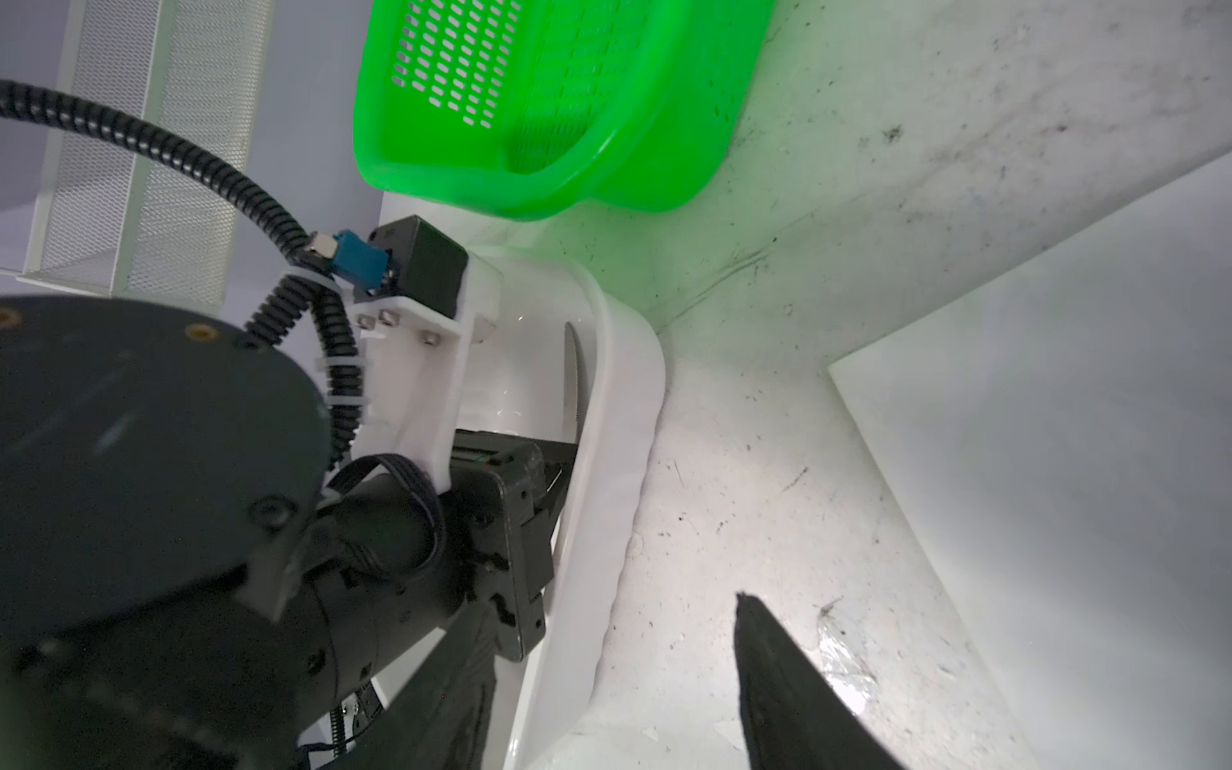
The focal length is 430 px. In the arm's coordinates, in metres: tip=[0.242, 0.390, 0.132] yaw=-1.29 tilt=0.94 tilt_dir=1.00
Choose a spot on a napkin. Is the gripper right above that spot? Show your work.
Napkin: pixel (1067, 434)
Where the gripper would land: (788, 544)
Gap right in the image ≈ 0.086 m
Gap up in the image ≈ 0.038 m
Image right, in the arm's axes = (cos(yaw), sin(yaw)) = (cos(-1.29), sin(-1.29)) = (0.277, -0.961)
Image up, in the arm's axes = (-sin(yaw), cos(yaw)) = (0.961, 0.277)
Move = gap right * image right + gap up * image up = 0.086 * (0.277, -0.961) + 0.038 * (0.961, 0.277) = (0.060, -0.072) m
Target = tip + move = (0.242, 0.390) + (0.060, -0.072) = (0.302, 0.318) m
Length of the move = sqrt(0.060^2 + (-0.072)^2) = 0.094 m
Lined up (within 0.02 m)? 0.094 >= 0.02, so no
